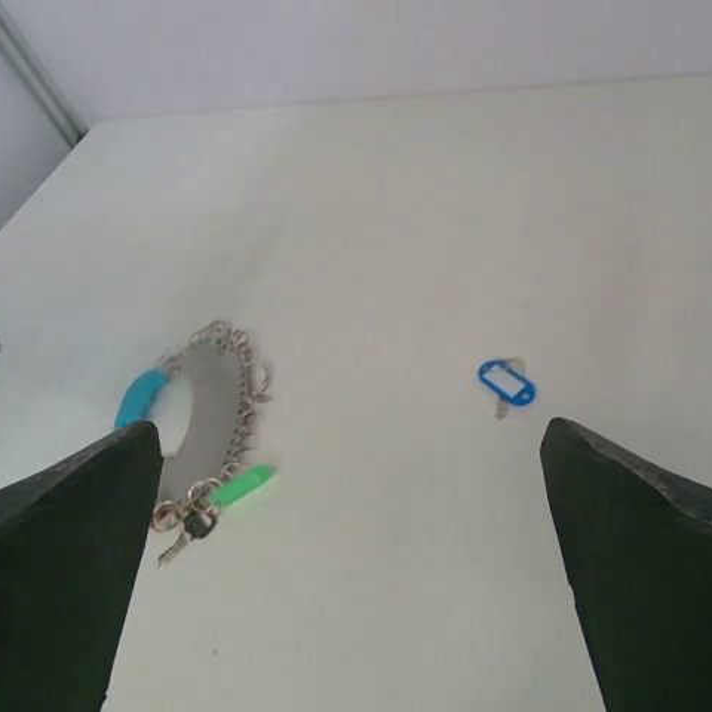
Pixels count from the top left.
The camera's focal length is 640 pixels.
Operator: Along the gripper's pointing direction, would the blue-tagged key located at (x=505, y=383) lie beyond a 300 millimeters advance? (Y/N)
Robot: N
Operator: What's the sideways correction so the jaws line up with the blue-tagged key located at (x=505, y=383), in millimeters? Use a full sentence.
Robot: Relative to the jaws, the side-to-side position of the blue-tagged key located at (x=505, y=383) is 111 millimeters to the right.
